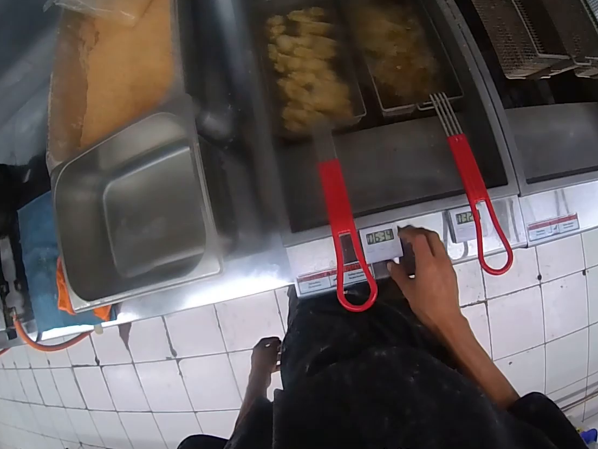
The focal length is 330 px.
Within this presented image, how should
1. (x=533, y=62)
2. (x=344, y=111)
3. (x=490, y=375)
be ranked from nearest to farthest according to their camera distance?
1. (x=490, y=375)
2. (x=533, y=62)
3. (x=344, y=111)

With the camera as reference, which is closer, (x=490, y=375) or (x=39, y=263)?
(x=490, y=375)

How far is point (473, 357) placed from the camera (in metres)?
0.35

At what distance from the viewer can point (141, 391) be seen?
152.3cm

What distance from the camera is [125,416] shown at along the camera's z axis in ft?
5.02

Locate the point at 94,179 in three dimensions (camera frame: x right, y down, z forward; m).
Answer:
(-0.420, -0.101, 0.585)

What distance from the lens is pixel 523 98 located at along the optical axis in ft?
2.17

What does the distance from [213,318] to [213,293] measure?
1.00 meters

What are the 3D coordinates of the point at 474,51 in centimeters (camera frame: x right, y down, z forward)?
(30.1, -31.7, 47.2)

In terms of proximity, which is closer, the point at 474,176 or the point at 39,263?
the point at 474,176

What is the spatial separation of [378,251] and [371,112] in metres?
0.28

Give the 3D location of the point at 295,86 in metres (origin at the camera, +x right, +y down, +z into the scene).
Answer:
(-0.010, -0.283, 0.640)

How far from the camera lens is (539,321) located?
47.63 inches

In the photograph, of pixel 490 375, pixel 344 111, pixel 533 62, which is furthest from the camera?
pixel 344 111

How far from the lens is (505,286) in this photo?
1.25 metres

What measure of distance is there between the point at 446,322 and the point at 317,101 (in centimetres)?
47.4

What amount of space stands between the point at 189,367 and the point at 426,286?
1468mm

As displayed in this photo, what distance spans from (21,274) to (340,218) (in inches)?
34.82

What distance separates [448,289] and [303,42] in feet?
1.88

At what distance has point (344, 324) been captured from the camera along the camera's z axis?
489 millimetres

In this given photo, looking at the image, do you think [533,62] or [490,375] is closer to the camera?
[490,375]

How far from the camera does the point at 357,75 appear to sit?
0.61m

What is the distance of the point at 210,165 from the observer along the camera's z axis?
1.954 ft
